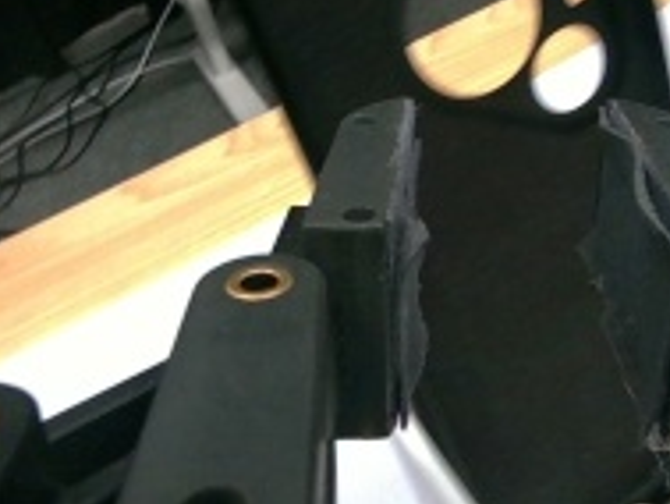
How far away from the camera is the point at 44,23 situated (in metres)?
1.892

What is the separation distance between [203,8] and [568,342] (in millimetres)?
1529

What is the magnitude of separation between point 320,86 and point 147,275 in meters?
0.220

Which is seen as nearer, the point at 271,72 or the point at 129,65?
the point at 271,72

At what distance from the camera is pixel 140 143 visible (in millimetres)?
1660

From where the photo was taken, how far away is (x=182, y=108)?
5.636 ft

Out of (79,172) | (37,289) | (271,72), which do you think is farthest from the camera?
(79,172)

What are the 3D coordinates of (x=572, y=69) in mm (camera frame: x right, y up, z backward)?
(110, 85, -342)

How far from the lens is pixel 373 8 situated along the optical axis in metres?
0.134

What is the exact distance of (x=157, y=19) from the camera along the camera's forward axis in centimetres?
198.5

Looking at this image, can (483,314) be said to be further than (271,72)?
Yes

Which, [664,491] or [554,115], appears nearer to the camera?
[554,115]

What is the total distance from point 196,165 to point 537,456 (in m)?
0.259

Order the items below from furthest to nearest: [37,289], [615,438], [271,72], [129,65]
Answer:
[129,65] → [37,289] → [615,438] → [271,72]

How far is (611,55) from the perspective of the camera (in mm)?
154

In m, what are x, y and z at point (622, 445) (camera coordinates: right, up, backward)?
(0.071, -0.048, -0.186)

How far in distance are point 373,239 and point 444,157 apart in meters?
0.078

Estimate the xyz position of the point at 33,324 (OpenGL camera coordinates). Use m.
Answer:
(-0.120, -0.029, -0.336)

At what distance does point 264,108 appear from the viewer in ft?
5.191

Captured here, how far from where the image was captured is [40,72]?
6.380ft

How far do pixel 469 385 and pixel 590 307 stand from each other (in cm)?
3.5

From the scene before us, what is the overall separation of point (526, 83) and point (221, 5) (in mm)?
1952

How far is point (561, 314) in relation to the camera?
6.71 inches
